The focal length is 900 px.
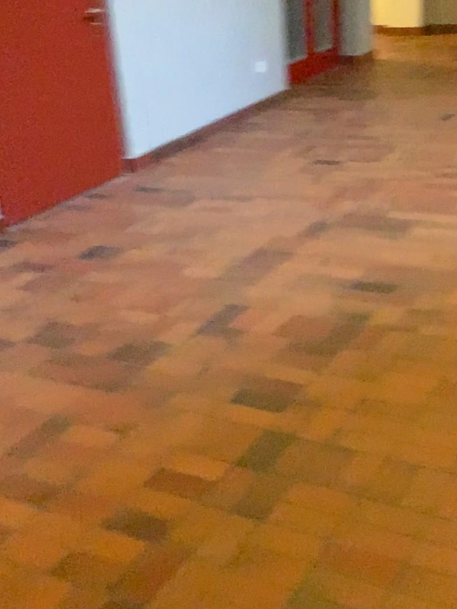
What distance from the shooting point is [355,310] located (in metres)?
3.59

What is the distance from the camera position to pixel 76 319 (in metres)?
3.74

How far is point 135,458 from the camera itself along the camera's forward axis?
2.77 meters

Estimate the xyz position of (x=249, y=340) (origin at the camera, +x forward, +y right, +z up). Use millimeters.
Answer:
(3431, 81, -138)

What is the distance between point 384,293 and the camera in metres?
3.71

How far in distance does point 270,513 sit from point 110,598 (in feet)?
1.64

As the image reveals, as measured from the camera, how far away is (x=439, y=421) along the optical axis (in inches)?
111

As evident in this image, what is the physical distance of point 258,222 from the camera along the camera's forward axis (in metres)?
4.64

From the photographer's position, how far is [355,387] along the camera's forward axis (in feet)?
10.0

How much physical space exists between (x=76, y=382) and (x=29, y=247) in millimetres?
1499

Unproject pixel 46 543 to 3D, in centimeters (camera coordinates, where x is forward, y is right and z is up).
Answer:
(243, -49, -64)

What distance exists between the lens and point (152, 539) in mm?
2409

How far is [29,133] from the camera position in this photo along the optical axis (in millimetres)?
4990

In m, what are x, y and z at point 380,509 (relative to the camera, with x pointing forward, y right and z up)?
(2.45, 0.42, -0.56)
